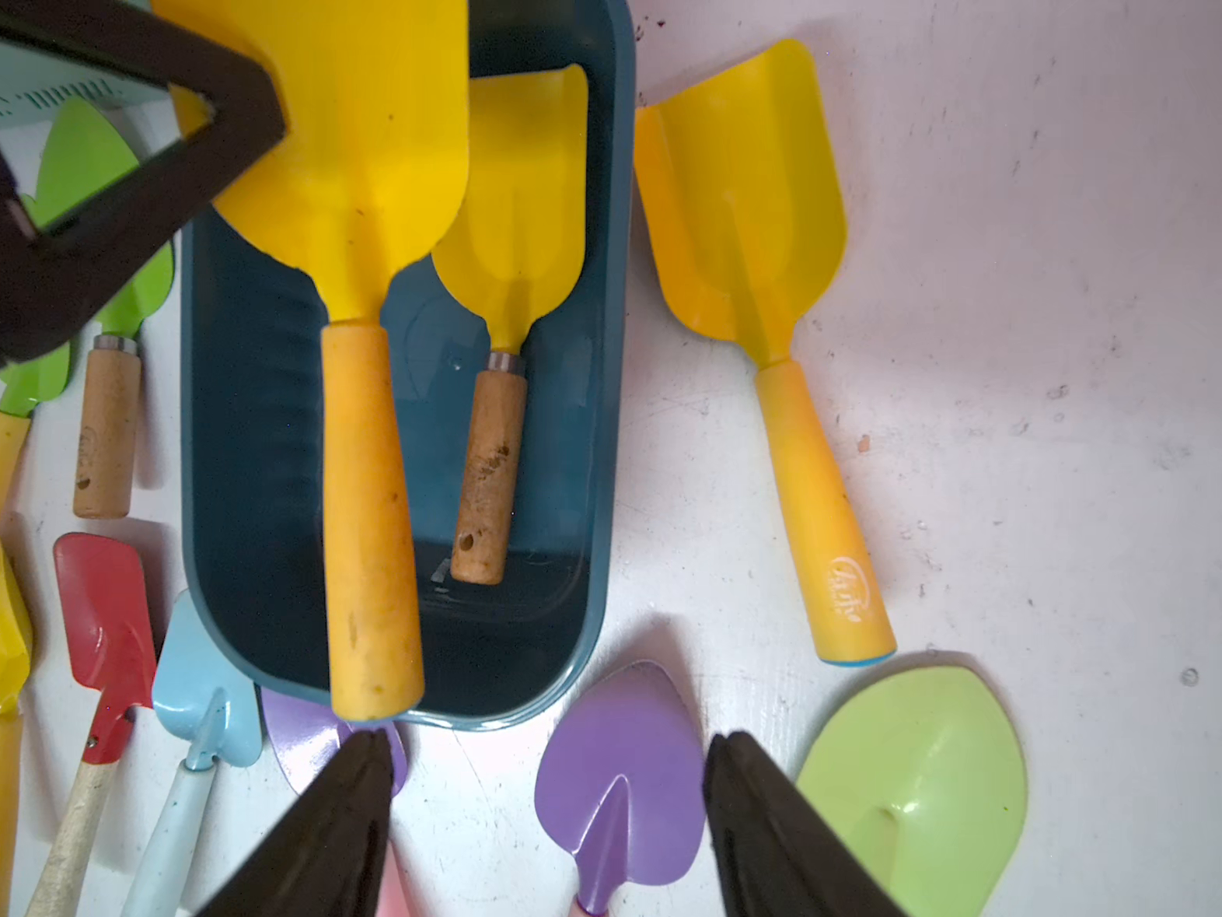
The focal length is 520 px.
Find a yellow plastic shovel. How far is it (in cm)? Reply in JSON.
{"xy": [743, 208], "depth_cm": 20.1}
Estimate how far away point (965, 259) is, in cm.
19.2
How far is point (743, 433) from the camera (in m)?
0.21
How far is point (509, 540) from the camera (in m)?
0.23
